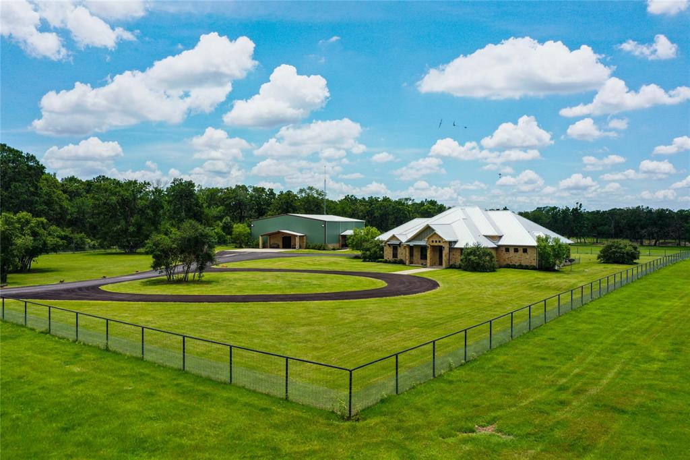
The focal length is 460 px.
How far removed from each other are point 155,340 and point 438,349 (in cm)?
1385

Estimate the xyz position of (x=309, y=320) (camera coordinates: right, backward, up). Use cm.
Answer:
(-219, -2830, -556)

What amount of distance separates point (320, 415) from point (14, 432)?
8707 mm

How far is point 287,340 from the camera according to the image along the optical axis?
76.1 feet

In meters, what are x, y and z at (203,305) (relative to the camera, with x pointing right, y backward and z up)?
(-10.25, -33.09, -5.48)

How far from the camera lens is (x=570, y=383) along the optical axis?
55.8 feet

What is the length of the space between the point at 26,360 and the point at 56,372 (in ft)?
8.71

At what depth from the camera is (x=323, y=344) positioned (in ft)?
74.1

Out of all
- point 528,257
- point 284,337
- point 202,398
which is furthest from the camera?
point 528,257

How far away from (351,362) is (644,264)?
62417 millimetres

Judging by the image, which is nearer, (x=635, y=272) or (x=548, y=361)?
(x=548, y=361)

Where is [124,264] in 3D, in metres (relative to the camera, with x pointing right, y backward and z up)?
(-30.95, -64.44, -4.88)

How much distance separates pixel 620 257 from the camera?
227ft

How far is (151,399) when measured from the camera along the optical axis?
15.2 meters

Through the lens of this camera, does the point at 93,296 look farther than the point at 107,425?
Yes

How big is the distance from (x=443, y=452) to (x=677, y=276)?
5294cm

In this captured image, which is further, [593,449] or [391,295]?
[391,295]

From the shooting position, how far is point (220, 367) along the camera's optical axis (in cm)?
1845

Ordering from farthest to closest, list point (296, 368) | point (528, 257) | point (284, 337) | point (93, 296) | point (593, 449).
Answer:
point (528, 257) → point (93, 296) → point (284, 337) → point (296, 368) → point (593, 449)

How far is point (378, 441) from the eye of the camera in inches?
488

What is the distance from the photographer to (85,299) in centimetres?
3559

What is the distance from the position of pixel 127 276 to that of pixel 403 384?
4293cm

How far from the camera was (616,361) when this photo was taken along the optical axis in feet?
64.7
